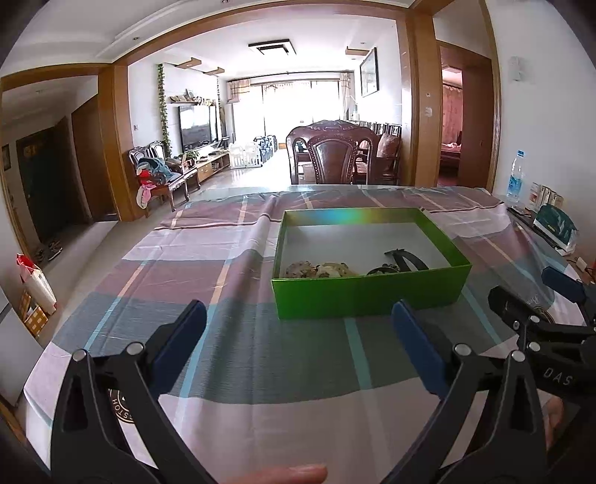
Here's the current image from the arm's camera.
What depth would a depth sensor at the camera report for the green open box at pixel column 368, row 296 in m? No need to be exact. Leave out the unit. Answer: 0.3
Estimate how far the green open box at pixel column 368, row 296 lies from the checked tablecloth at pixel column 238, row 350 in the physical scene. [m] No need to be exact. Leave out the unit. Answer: 0.2
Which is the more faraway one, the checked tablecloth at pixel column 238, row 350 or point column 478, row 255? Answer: point column 478, row 255
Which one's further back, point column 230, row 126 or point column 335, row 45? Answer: point column 230, row 126
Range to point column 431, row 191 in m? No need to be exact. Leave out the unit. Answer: 0.7
